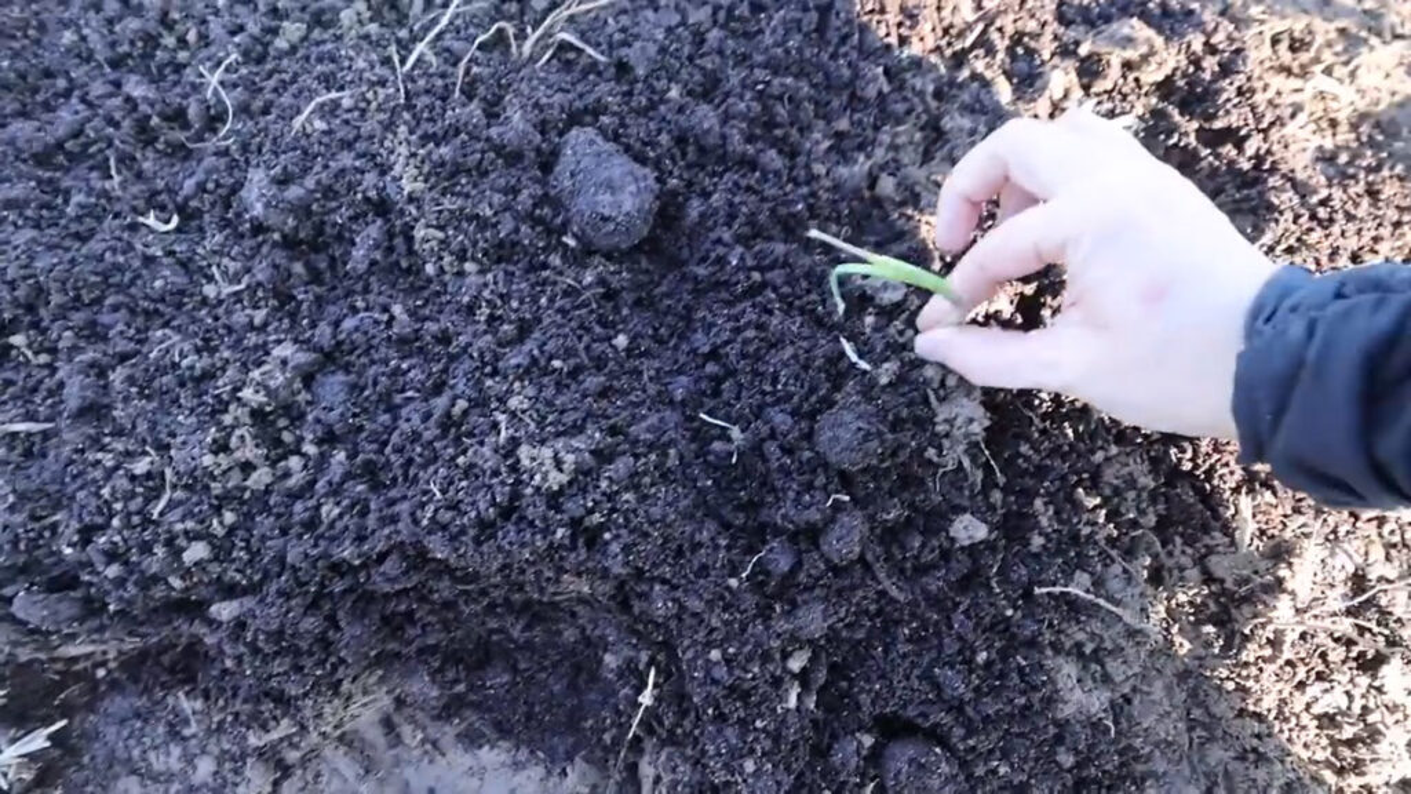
[request] Measure longest side of the small stone @ (602, 192). Measure in millimetres. No need to be exact. Tell me briefly.
[reply] around 50mm
[request] What's the grasp width for the small stone @ (602, 192)? Measure in millimetres. No need to be exact. Tell me briefly.
[reply] It measures about 35mm.
[request] Can you measure the small stone @ (602, 192) to the white root @ (219, 94)? Measure in millimetres. No need to be exact. Tell me briefly.
[reply] Close to 168mm.
[request] What is the distance between the camera and the white root @ (219, 94)? Measure in millimetres. No need to be exact. Tell me briefly.
[reply] Maybe 725mm.
